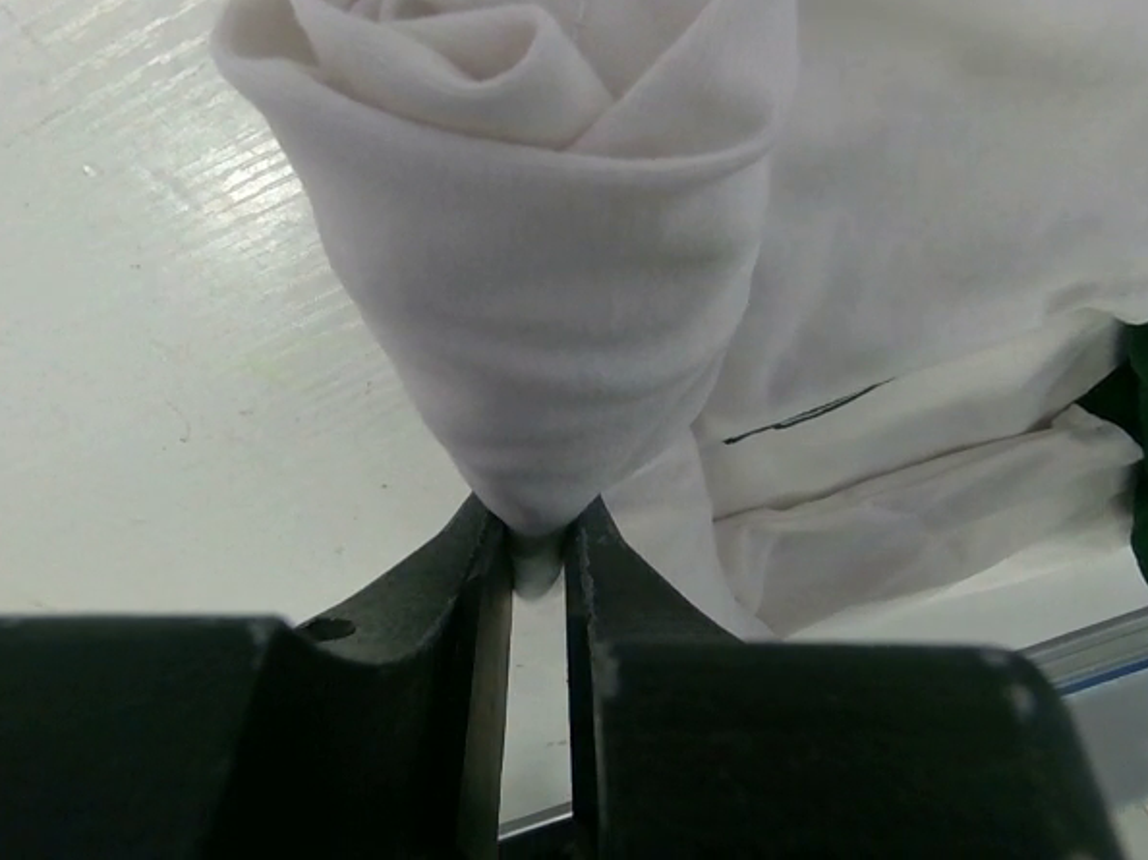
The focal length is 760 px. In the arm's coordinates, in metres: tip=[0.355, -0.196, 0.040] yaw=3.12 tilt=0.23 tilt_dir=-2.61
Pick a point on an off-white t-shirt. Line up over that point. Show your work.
Off-white t-shirt: pixel (540, 281)
Going straight down, the gripper lands at: (545, 490)
Error right in the image ≈ 0.001 m
Error up in the image ≈ 0.045 m
Image right, in the arm's axes = (cos(yaw), sin(yaw)) = (cos(3.12), sin(3.12)) = (-1.000, 0.022)
Image up, in the arm's axes = (-sin(yaw), cos(yaw)) = (-0.022, -1.000)
Move = error right * image right + error up * image up = 0.001 * (-1.000, 0.022) + 0.045 * (-0.022, -1.000) = (-0.002, -0.045) m
New position = tip + move = (0.355, -0.196) + (-0.002, -0.045) = (0.353, -0.241) m
Distance to move = sqrt((-0.002)^2 + (-0.045)^2) = 0.045 m
Lined up already (within 0.02 m)? 0.045 >= 0.02, so no
